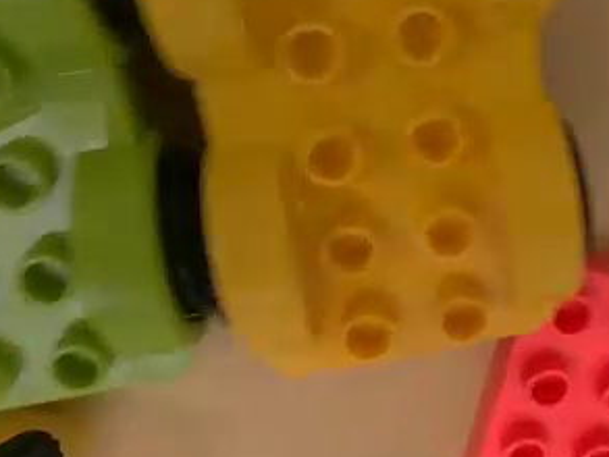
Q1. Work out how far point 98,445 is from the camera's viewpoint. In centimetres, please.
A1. 17.7

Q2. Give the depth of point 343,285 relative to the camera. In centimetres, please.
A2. 13.5

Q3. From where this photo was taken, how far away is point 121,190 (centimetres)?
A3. 12.9

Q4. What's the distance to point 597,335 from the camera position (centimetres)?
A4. 15.3

